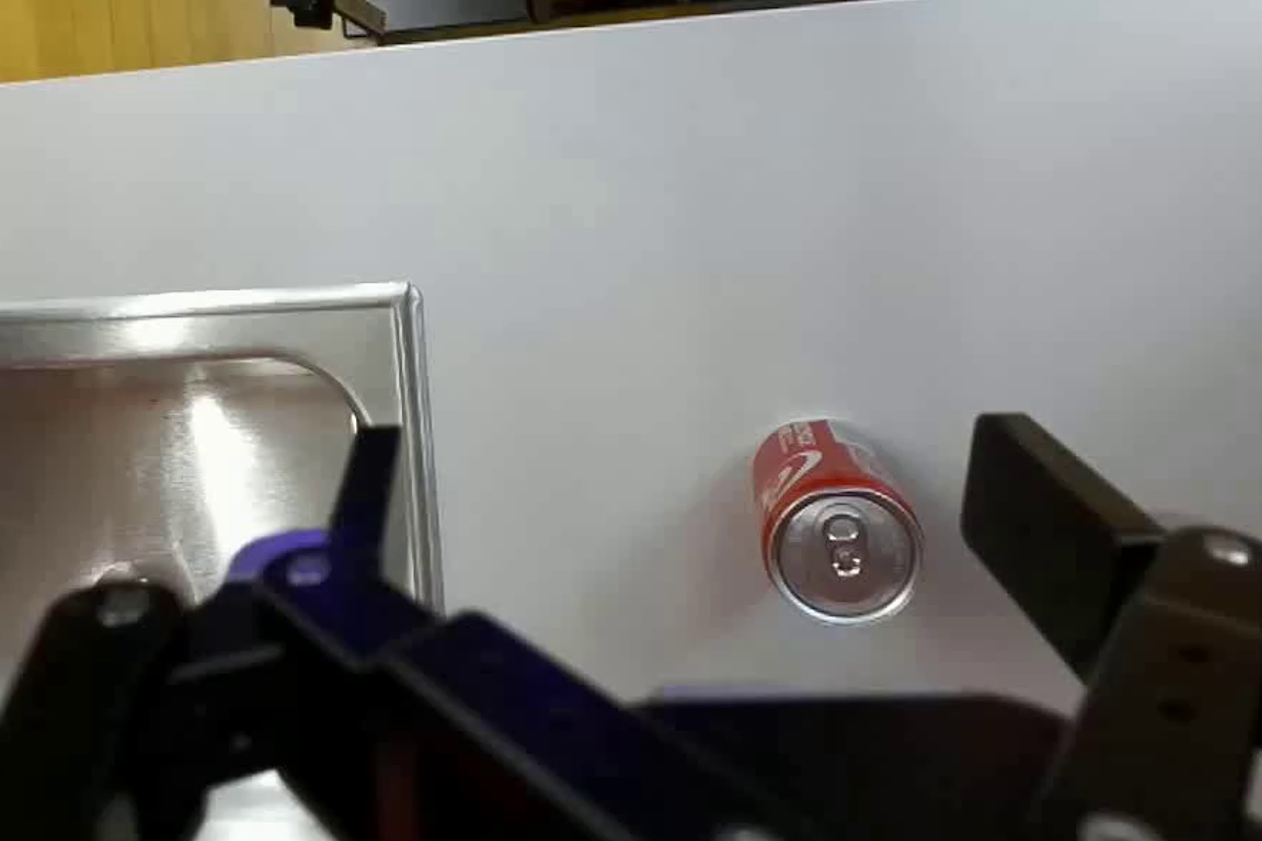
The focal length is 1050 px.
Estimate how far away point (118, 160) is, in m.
0.524
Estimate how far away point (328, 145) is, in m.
0.503
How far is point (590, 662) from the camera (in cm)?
51.4
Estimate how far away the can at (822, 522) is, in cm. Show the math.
Real size ≈ 5.5 cm
Endpoints: (761, 530), (912, 511)
Apparent size = √((912 − 761)² + (530 − 511)²) = 152 px
Distance from the camera = focal length × real size ÷ apparent size = 1050 × 5.5 ÷ 152 = 38.0 cm
